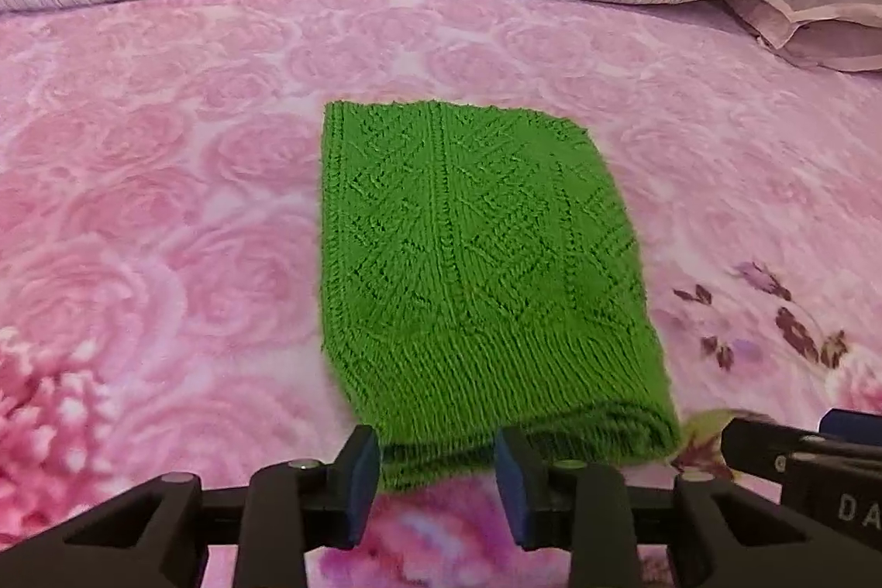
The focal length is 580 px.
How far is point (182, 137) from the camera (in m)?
0.47
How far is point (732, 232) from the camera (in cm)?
42.6
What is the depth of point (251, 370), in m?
0.30
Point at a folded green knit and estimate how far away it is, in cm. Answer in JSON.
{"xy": [473, 270], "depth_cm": 29.1}
